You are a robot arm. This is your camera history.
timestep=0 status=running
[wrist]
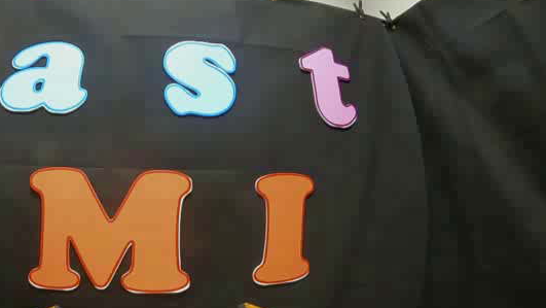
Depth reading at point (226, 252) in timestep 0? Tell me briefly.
It's 70.6cm away.
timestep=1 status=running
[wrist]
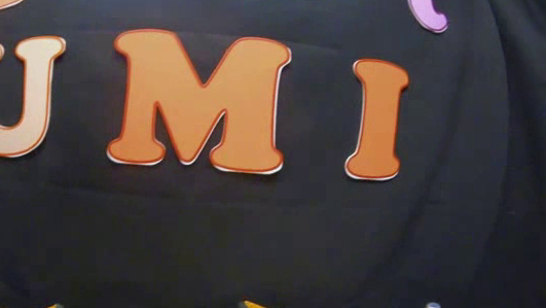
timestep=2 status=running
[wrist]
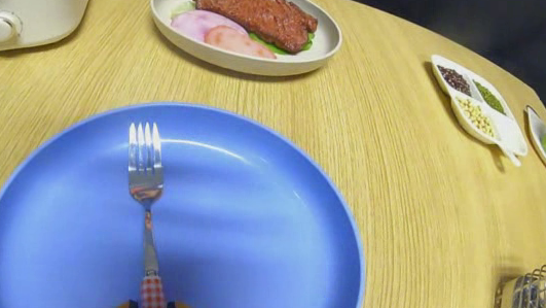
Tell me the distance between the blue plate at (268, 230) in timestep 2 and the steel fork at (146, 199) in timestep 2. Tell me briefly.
I'd say 7.6cm.
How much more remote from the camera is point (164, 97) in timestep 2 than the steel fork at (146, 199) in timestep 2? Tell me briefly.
Point (164, 97) in timestep 2 is farther by 7.4cm.
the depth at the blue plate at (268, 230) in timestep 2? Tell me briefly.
I'd estimate 19.8cm.
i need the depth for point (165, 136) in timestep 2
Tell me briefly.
Roughly 21.4cm from the viewpoint.
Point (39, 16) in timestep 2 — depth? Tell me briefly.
It's about 22.3cm away.
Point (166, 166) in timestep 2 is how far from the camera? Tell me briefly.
Close to 20.3cm.
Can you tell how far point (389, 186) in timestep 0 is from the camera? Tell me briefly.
92.3cm.
